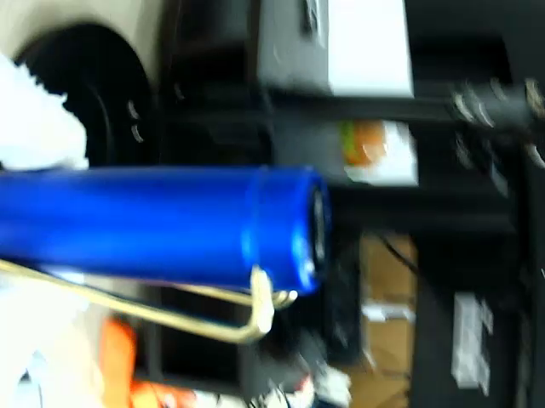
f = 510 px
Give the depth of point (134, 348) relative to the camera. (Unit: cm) Approximately 36.4 cm
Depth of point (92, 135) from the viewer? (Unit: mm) Approximately 331 mm
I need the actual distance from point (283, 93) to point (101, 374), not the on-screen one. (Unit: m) Approximately 0.251 m
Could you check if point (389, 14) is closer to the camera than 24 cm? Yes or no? No
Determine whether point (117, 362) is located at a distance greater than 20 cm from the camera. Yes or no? Yes
